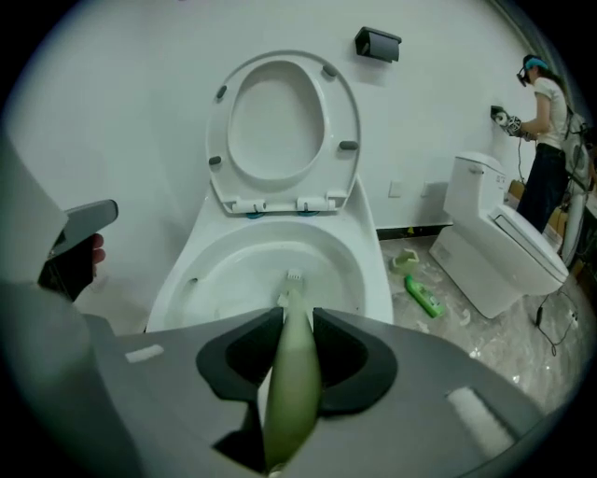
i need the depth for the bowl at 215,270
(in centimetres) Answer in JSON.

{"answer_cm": 27.7}

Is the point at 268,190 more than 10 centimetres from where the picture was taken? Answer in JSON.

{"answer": true}

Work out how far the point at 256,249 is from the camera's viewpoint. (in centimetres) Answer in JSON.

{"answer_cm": 32.6}

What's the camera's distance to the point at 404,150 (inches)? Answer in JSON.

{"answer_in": 19.8}

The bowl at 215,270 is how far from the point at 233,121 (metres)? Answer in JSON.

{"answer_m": 0.346}

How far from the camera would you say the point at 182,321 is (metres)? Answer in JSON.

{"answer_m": 0.173}

